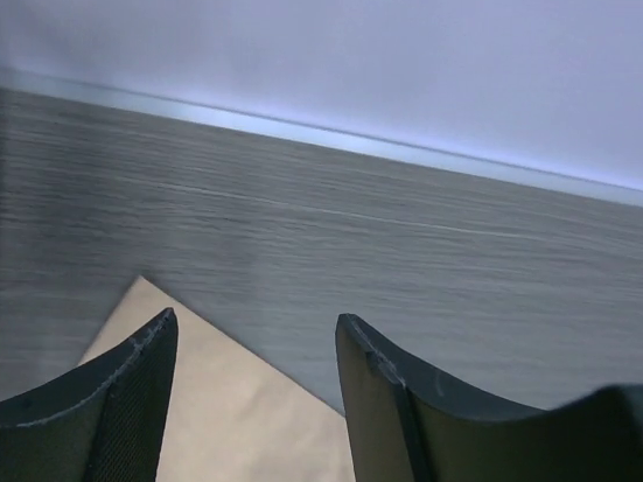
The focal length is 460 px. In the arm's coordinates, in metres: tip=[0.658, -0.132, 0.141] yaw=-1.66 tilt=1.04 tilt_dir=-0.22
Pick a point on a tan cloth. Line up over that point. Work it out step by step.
Tan cloth: at (254, 467)
Spot straight below the gripper: (216, 324)
Error right in the picture ≈ 0.023 m
Error up in the picture ≈ -0.082 m
Picture right, in the arm's axes = (cos(yaw), sin(yaw)) = (cos(-1.66), sin(-1.66)) = (-0.089, -0.996)
Picture up, in the arm's axes = (-sin(yaw), cos(yaw)) = (0.996, -0.089)
Move = error right * picture right + error up * picture up = 0.023 * (-0.089, -0.996) + (-0.082) * (0.996, -0.089) = (-0.084, -0.016) m
Target = tip + move = (0.658, -0.132) + (-0.084, -0.016) = (0.574, -0.148) m
Length of the move = sqrt((-0.084)^2 + (-0.016)^2) = 0.086 m
Lined up before moving (within 0.02 m)? 0.086 >= 0.02, so no
